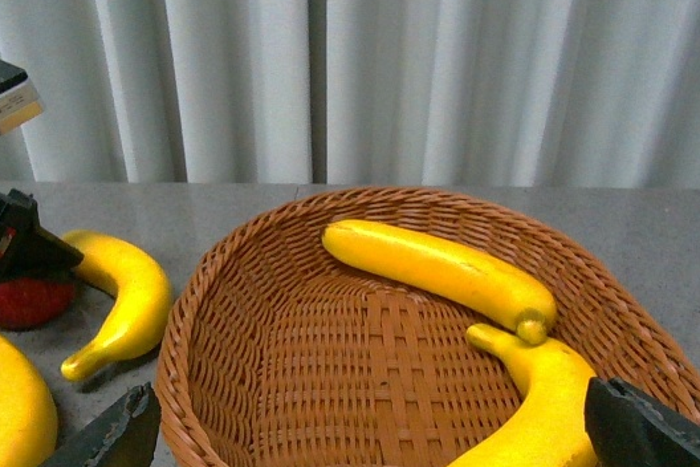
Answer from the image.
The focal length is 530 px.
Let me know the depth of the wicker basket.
32.1 cm
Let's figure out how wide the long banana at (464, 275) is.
3.9 cm
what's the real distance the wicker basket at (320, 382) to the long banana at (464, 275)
12.4 cm
